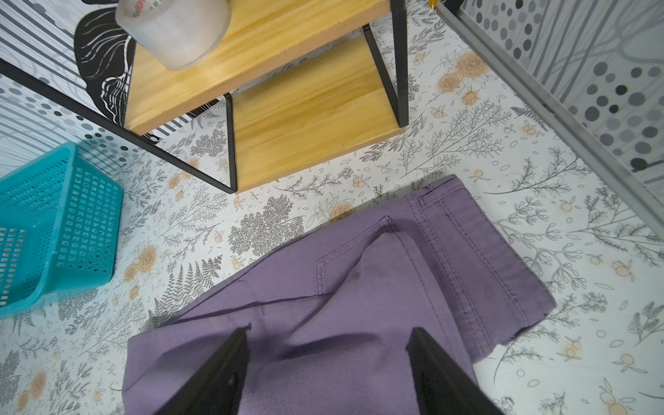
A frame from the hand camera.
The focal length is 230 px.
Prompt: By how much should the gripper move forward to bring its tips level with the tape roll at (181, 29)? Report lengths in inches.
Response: About 7.6 in along the axis.

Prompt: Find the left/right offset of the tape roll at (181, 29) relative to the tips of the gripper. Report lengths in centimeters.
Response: Best guess: 13.7 cm left.

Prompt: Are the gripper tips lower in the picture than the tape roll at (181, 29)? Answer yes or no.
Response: Yes.

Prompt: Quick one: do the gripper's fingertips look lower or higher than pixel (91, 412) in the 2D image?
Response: In the 2D image, the gripper's fingertips appear higher than pixel (91, 412).

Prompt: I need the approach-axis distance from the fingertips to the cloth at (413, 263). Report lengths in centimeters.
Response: 12.9 cm more.

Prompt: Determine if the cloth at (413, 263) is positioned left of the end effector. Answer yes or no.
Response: no

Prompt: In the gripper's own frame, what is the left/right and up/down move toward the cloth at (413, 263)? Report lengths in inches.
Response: Shift 3.4 in right and 2.6 in down.

